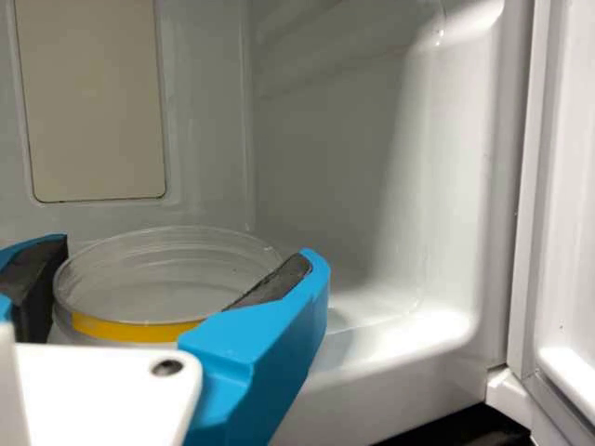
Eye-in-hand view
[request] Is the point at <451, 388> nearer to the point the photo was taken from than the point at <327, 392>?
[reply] No.
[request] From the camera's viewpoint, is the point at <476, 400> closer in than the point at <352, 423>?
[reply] No.
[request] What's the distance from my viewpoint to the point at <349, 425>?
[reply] 15.5cm.
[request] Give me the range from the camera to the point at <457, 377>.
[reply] 17.3cm.
